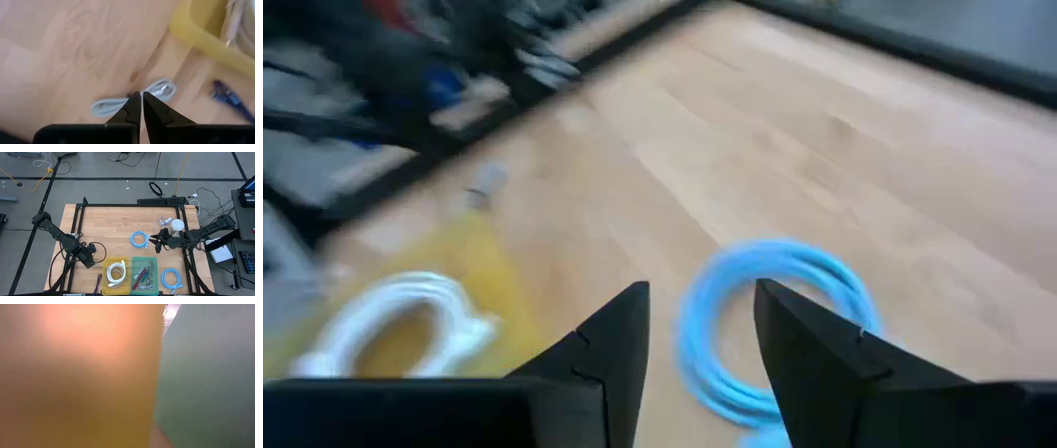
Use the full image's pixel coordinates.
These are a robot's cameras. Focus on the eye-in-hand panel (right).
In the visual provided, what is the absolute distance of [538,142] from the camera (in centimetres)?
58.1

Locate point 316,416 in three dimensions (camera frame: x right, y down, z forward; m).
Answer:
(-0.031, 0.017, 0.035)

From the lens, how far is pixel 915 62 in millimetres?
434

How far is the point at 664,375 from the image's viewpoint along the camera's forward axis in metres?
0.31

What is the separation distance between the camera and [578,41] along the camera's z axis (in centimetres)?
73.3

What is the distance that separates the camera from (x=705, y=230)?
0.39 metres

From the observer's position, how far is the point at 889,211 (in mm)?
338

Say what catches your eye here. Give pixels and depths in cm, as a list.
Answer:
- blue coil [731, 270]: 34.7 cm

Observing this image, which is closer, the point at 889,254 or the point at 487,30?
the point at 889,254

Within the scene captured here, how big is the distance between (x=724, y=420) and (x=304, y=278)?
1.837ft

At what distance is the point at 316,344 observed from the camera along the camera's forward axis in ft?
1.30

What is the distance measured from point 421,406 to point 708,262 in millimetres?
334

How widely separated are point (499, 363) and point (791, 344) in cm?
33.0

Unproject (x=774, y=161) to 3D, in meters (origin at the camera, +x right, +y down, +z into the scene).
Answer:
(0.117, -0.067, 0.416)

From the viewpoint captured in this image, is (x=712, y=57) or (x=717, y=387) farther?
(x=712, y=57)

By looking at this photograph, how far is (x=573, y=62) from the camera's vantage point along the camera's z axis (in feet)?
2.20

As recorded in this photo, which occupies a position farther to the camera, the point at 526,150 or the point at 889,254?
the point at 526,150

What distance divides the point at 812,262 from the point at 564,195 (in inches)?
11.70
